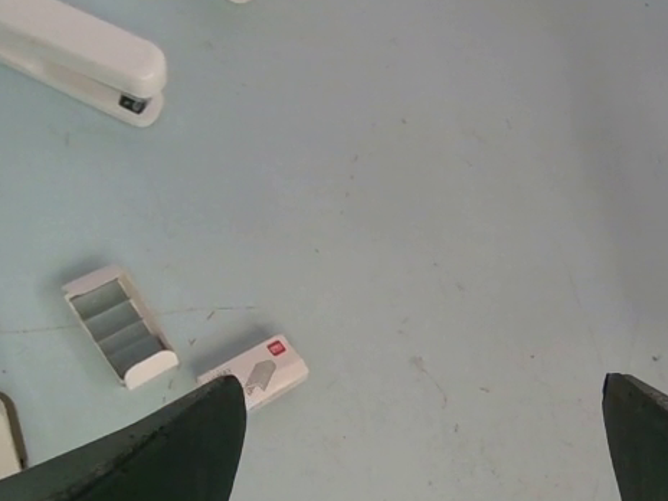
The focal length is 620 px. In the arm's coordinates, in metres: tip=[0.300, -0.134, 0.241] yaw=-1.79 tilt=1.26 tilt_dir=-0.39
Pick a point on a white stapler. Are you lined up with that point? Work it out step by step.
White stapler: pixel (20, 28)
Spot straight below the gripper: (223, 470)
Error right in the picture ≈ -0.134 m
Error up in the picture ≈ 0.213 m
Picture right, in the arm's axes = (cos(yaw), sin(yaw)) = (cos(-1.79), sin(-1.79)) = (-0.217, -0.976)
Picture up, in the arm's axes = (-sin(yaw), cos(yaw)) = (0.976, -0.217)
Move = error right · picture right + error up · picture up = -0.134 · (-0.217, -0.976) + 0.213 · (0.976, -0.217) = (0.237, 0.085) m
Target = tip + move = (0.300, -0.134) + (0.237, 0.085) = (0.537, -0.049) m
Length of the move = √(0.237² + 0.085²) = 0.252 m
Lined up (within 0.02 m)? 0.252 ≥ 0.02, so no
